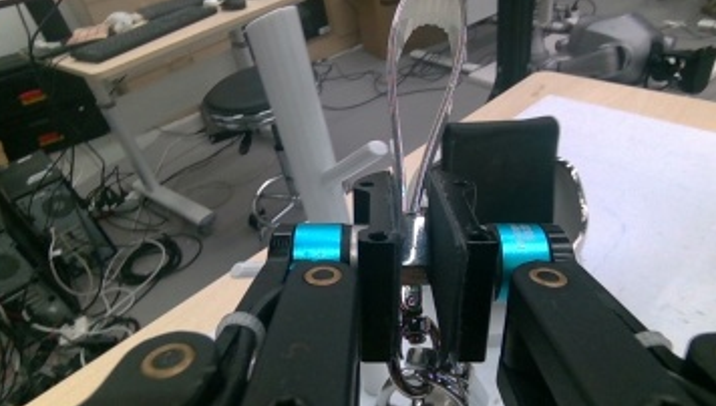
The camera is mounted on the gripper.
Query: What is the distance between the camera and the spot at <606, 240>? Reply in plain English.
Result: Looks like 0.38 m.
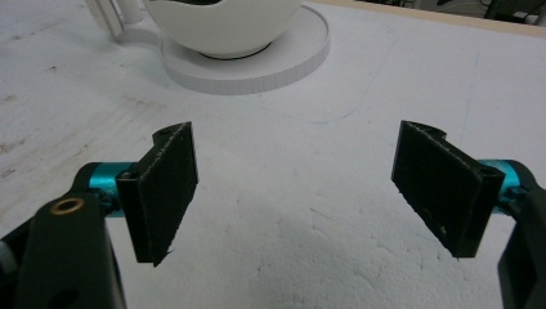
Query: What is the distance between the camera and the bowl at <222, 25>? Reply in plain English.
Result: Looks like 0.20 m.
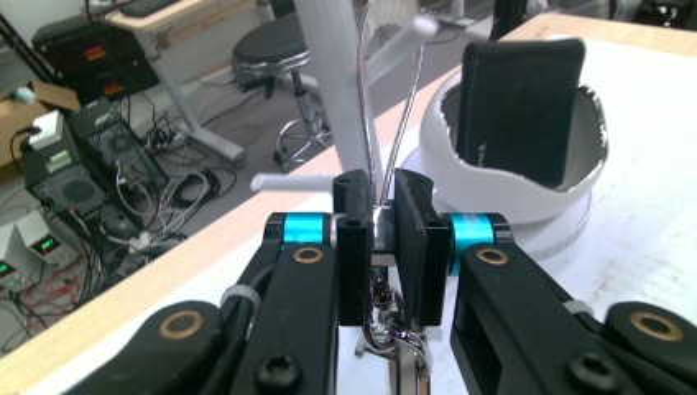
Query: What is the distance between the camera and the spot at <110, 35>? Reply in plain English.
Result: Looks like 2.11 m.
